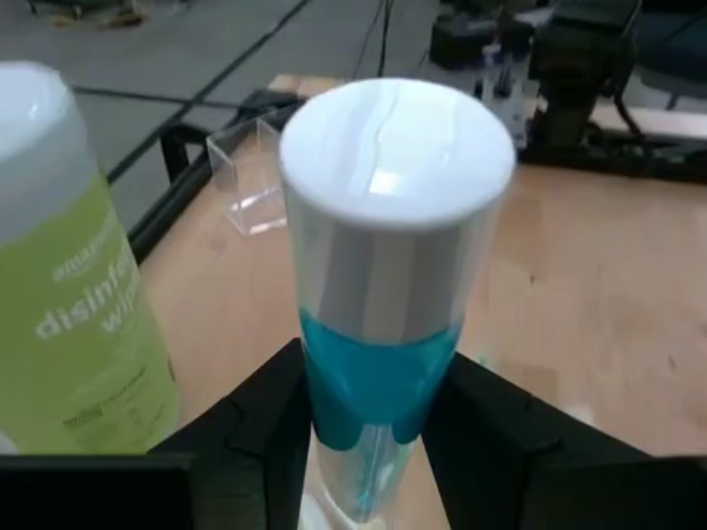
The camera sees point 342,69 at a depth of 2842 millimeters.
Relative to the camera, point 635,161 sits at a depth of 515 millimeters.
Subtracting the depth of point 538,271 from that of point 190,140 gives 108 millimeters.
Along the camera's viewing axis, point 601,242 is 447 millimeters out.
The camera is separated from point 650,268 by 422 millimeters.
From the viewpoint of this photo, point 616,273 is 418 millimeters away.
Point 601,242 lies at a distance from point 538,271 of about 78 millimeters.
